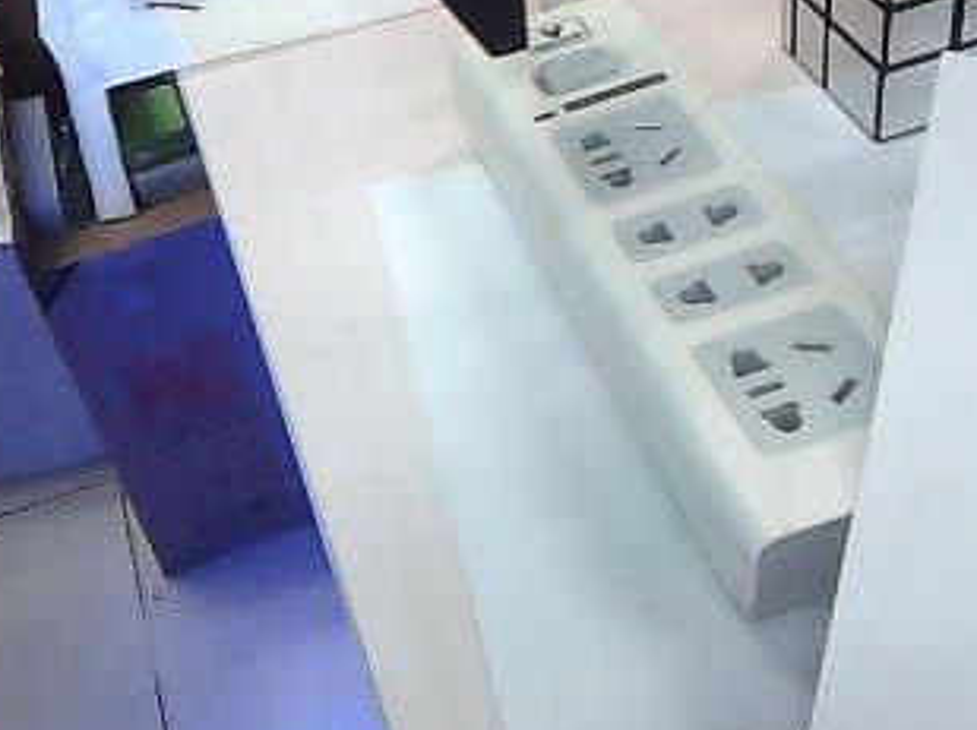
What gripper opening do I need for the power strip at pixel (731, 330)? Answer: Something like 0.058 meters.
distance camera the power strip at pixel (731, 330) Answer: Around 0.316 meters.
